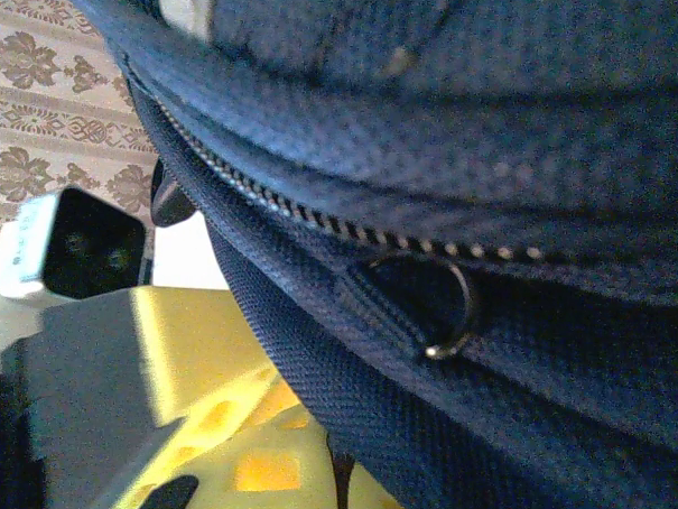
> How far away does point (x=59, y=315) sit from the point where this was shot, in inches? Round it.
4
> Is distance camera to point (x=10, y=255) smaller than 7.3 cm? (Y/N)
N
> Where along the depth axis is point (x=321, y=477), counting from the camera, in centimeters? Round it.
6
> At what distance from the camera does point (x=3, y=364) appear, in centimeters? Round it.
13
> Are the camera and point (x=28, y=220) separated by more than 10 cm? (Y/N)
Y
